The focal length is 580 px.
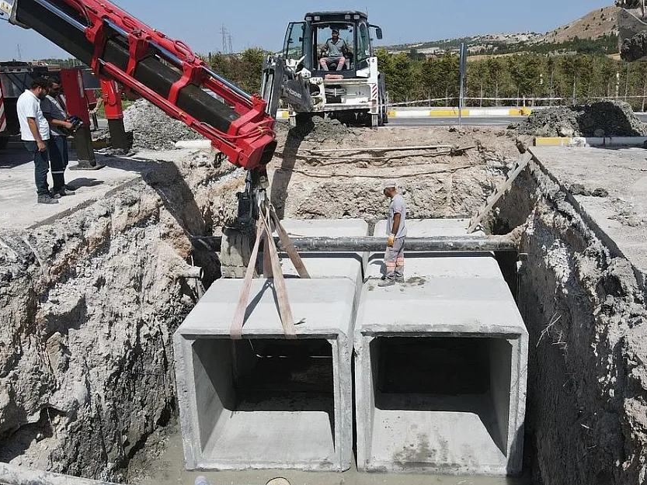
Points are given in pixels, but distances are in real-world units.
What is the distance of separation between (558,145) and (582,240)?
577cm

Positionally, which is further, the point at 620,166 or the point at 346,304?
the point at 620,166

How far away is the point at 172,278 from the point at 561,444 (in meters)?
4.79

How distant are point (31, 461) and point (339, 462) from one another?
9.10 feet

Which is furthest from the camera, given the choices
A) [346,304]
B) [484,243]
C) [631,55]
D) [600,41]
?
[600,41]

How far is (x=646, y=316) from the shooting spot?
11.8ft

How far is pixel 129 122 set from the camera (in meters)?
11.4

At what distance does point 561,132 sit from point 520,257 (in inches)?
182

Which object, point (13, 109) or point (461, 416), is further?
point (13, 109)

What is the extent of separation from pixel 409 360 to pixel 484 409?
178cm

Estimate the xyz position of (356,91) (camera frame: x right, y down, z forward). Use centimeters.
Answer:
(74, -331, 1270)

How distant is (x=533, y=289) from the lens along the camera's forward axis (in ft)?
21.9

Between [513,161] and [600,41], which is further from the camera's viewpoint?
[600,41]

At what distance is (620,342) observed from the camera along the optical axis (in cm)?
357

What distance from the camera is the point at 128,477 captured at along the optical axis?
5856 millimetres

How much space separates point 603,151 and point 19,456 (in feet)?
31.4

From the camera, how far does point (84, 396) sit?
5.21m

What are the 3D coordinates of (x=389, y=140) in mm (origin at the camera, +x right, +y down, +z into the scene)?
(1310, -2012, 11396)

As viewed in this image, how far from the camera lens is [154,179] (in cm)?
825

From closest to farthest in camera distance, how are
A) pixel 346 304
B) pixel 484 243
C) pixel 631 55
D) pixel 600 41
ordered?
pixel 346 304, pixel 484 243, pixel 631 55, pixel 600 41

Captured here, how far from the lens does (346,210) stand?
36.3 ft

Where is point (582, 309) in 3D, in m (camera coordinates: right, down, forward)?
(2.09, 0.54, 4.56)

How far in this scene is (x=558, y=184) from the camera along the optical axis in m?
7.10
